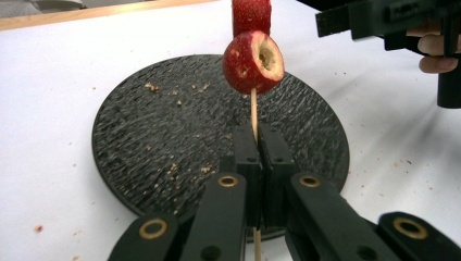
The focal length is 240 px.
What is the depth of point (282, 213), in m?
0.080
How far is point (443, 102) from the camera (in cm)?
20.3
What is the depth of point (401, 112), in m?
0.278
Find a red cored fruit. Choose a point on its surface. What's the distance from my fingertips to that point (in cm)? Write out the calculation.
Where the fingertips would meet: at (250, 146), depth: about 11.4 cm
Red cored fruit: at (253, 67), depth: about 9.6 cm
Forward = object depth - fingertip depth = 9.6 - 11.4 = -1.8 cm
Right of the fingertips: about 0.0 cm
Down from the fingertips: about -3.3 cm
Straight-line distance = sqrt(forward^2 + right^2 + down^2) = sqrt((-1.8)^2 + 0.0^2 + (-3.3)^2) = 3.8 cm
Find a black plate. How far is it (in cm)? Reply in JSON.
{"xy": [162, 128], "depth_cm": 19.8}
